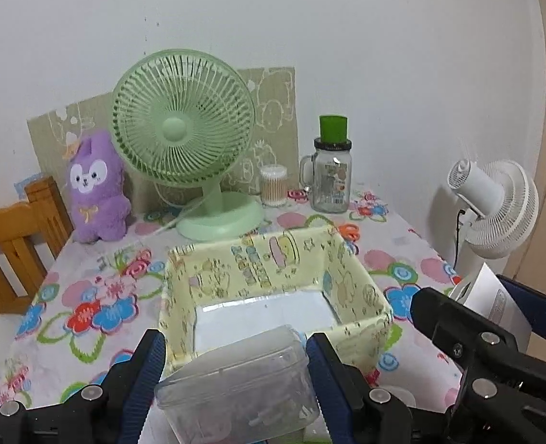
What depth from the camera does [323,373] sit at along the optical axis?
91 millimetres

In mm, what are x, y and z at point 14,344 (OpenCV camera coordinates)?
(-388, 174, 288)

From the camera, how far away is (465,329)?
0.081 meters

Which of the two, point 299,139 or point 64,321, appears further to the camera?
point 299,139

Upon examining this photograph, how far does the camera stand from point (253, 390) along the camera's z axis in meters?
0.094

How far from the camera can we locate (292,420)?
0.299 feet

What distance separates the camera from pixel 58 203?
21.44 inches

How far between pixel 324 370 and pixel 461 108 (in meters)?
0.919

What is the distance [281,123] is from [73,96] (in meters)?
0.458

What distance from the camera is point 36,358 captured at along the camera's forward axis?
0.274m

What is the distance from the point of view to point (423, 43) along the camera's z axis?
0.598 meters

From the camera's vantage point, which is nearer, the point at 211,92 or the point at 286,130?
the point at 211,92

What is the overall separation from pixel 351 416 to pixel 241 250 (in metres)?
0.276

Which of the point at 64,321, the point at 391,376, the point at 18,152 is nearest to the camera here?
the point at 391,376

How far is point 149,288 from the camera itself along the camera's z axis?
1.338 feet

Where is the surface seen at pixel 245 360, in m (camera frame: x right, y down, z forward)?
(-0.010, 0.052, 0.103)

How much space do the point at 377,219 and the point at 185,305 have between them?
41.1 cm

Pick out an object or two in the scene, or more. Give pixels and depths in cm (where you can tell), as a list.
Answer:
- clear plastic box [240, 400]
- purple plush [96, 188]: 49.5 cm
- swab tub [274, 186]: 60.5 cm
- green desk fan [183, 131]: 37.5 cm
- yellow cartoon-print fabric bin [269, 256]: 34.6 cm
- green-capped glass jar [331, 174]
